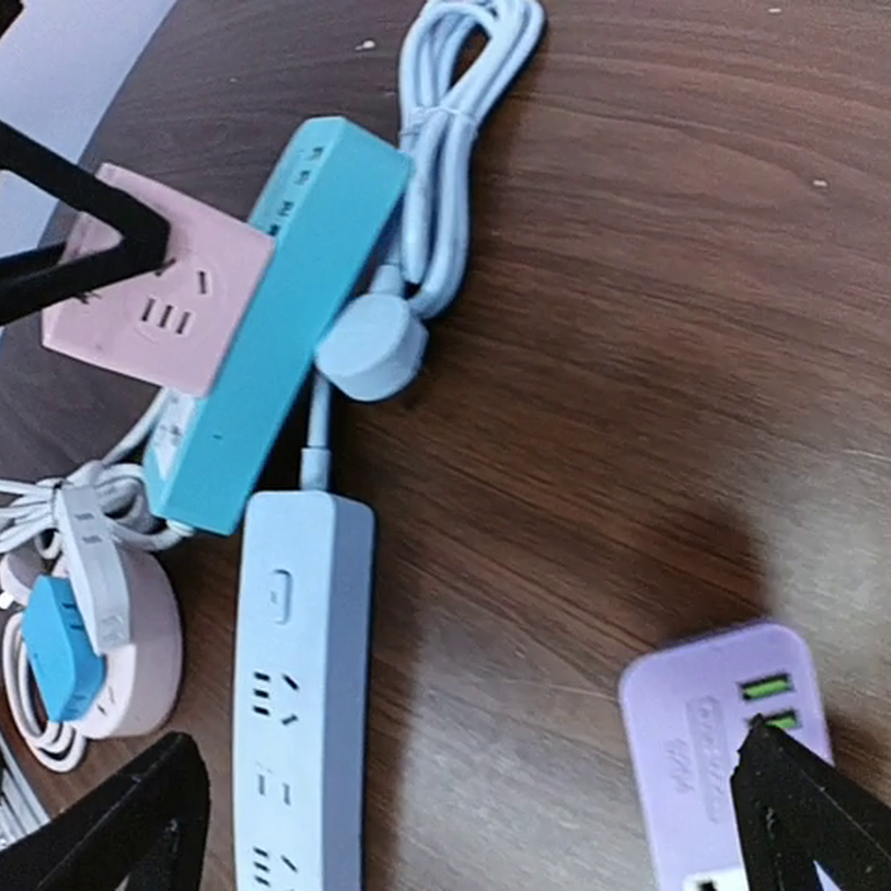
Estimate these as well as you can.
### Seen from in front of a backlit sign showing this photo, does the teal power strip at <331, 195> appear to the right or left of the pale pink adapter at <162, 325>?
right

### Which side of the teal power strip at <331, 195>, left or right, should a spoon go if it must sit between the teal power strip at <331, 195> and the pale pink adapter at <162, 325> in the picture?
left

